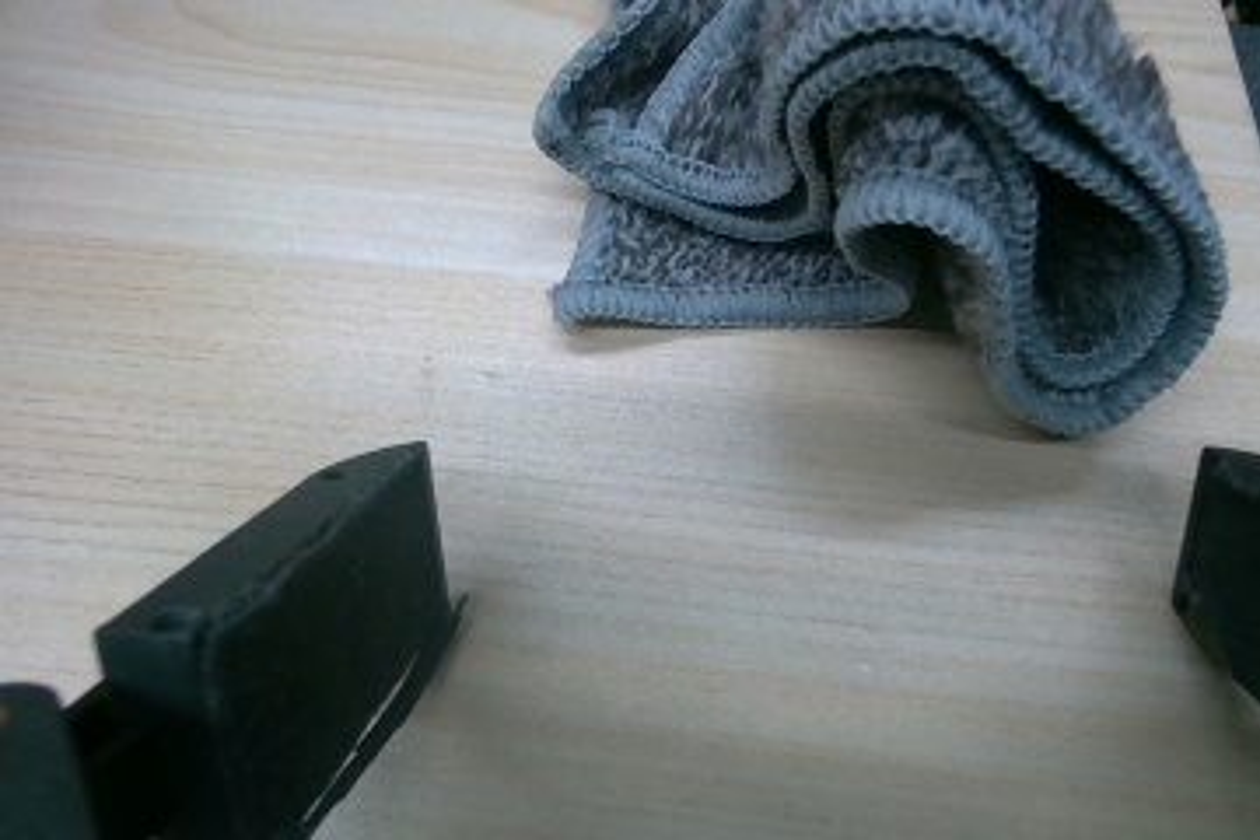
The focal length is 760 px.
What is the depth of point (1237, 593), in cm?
7.7
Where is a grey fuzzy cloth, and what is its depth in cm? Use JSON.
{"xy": [838, 152], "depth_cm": 8.8}
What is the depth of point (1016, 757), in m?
0.089
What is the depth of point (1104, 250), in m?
0.093
